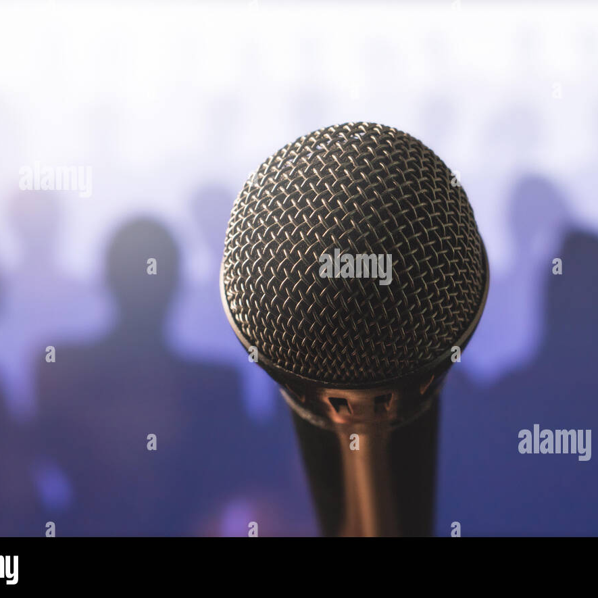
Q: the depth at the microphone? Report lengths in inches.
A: Around 4.7 inches
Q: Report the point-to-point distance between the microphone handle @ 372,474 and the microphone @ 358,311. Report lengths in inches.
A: Around 1.6 inches
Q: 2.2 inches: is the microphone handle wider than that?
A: No
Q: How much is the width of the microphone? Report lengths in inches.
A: Around 2.0 inches
